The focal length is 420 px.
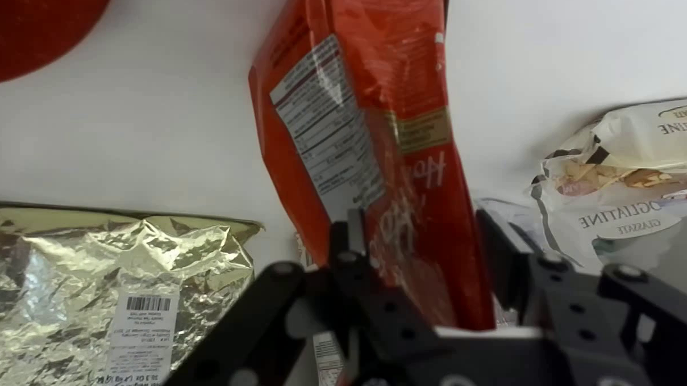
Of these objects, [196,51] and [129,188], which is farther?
[129,188]

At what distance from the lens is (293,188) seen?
22.1 cm

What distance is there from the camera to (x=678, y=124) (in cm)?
34.2

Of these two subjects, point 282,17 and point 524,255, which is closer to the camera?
point 524,255

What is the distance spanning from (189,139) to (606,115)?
340 mm

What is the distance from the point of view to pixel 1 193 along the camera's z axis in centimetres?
34.0

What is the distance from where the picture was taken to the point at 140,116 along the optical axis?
0.891 ft

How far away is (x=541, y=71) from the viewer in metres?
0.291

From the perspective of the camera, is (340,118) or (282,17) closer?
(340,118)

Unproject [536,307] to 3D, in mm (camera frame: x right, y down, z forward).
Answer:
(49, 29, 105)

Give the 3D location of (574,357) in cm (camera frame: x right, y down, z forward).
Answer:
(4.4, 3.1, 7.9)

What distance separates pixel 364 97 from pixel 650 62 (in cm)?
25.6

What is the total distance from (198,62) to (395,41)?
12.2 centimetres

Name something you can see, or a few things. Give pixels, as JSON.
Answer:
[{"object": "clear pastry bag", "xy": [633, 180]}]

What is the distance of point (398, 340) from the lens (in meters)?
0.086

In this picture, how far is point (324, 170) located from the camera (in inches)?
7.86

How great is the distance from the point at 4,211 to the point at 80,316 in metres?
0.109

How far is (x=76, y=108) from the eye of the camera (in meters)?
0.257
